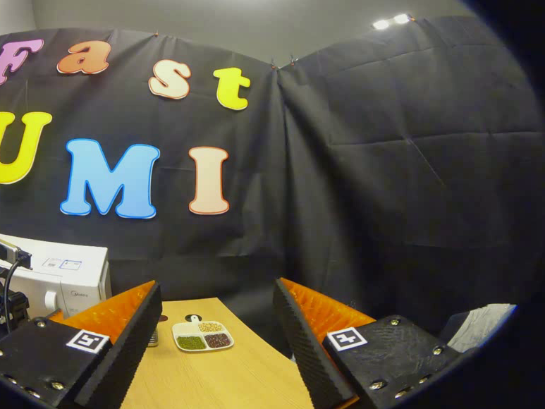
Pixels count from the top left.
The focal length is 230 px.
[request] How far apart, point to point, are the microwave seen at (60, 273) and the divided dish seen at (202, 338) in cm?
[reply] 39.0 centimeters
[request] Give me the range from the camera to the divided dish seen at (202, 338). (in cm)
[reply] 47.4 centimeters
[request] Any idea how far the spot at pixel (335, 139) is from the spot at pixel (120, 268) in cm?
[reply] 99.4 centimeters
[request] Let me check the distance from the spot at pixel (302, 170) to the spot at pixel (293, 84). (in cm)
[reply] 54.0 centimeters
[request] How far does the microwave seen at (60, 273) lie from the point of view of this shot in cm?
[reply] 28.6 centimeters
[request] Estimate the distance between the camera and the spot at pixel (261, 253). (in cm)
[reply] 97.5 centimeters
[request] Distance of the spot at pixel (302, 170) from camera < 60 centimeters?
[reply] nope
